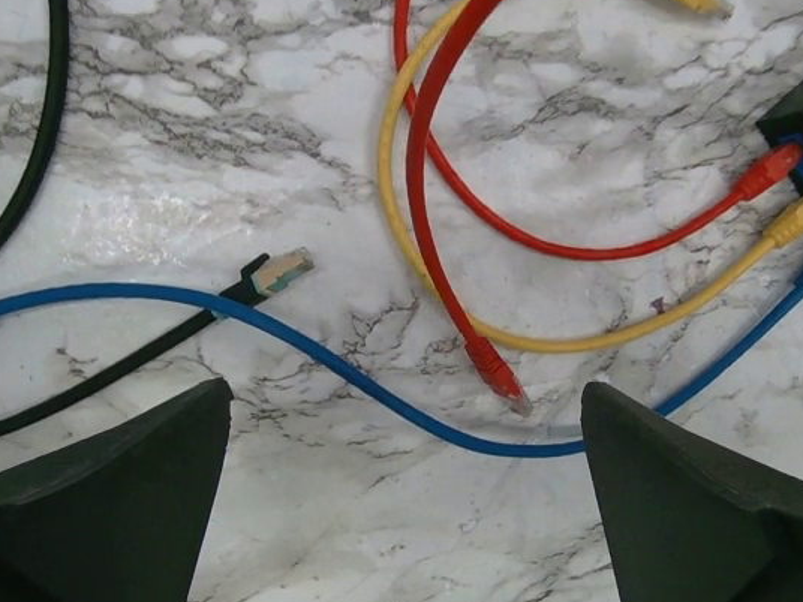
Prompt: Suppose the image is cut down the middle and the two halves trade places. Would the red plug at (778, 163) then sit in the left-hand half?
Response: yes

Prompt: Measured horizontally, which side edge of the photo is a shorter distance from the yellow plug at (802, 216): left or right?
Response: right

